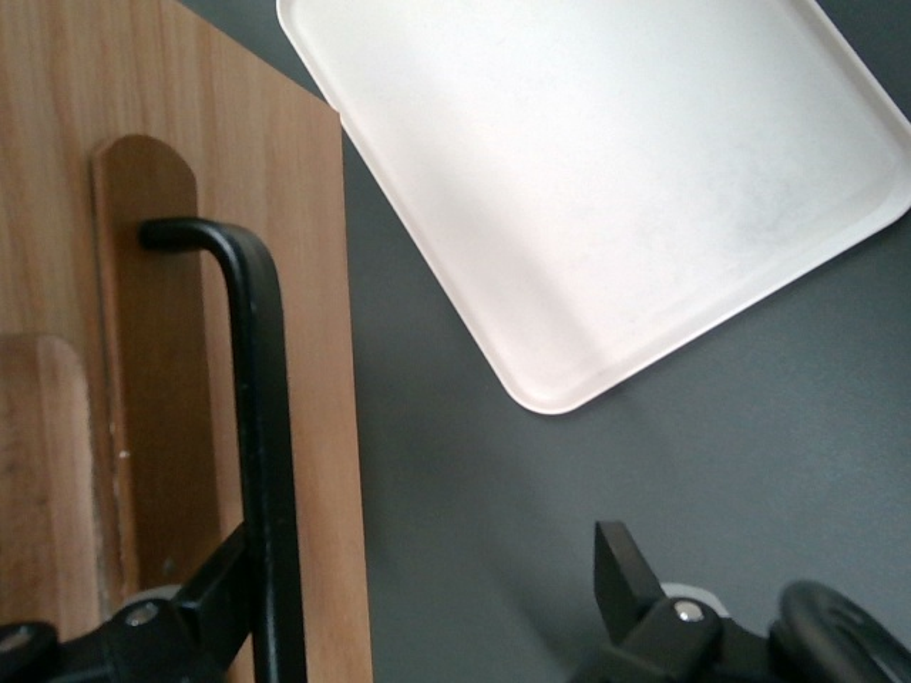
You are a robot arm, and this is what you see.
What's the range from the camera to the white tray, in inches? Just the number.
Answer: 14.0
